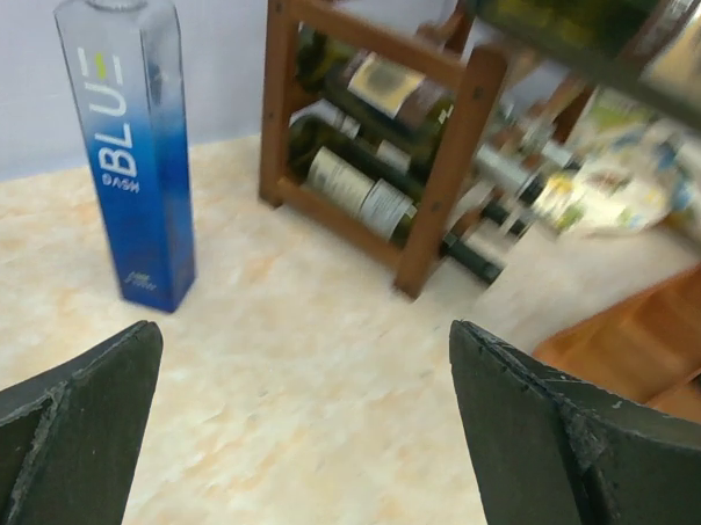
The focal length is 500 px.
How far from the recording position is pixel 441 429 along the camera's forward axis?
44.5cm

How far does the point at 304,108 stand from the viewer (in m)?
0.558

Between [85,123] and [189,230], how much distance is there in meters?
0.141

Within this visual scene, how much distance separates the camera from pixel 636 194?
2.278ft

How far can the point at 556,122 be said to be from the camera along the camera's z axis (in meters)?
0.781

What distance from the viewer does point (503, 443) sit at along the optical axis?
111mm

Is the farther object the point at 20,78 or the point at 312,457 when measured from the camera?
the point at 20,78

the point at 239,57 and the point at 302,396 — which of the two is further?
the point at 239,57

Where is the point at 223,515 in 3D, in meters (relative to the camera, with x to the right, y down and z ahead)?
(-0.095, 0.188, 0.361)

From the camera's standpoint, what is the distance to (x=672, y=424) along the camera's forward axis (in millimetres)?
78

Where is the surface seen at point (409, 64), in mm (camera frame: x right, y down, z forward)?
(46, -159, 409)

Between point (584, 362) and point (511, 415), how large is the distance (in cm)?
46.7

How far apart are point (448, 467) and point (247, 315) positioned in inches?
9.05

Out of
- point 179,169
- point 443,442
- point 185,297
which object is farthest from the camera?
point 185,297

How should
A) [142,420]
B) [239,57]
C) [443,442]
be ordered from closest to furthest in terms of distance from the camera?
1. [142,420]
2. [443,442]
3. [239,57]

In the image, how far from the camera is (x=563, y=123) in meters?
0.779

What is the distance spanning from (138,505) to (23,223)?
351mm

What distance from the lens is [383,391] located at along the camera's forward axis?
0.462 metres

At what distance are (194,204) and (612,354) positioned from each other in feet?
1.607

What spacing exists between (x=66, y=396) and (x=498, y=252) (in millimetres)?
591

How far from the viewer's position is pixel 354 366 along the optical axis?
474 mm

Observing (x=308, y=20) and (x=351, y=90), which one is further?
(x=351, y=90)

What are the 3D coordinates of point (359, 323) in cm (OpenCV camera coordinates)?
(0.7, 6.2, 51.2)
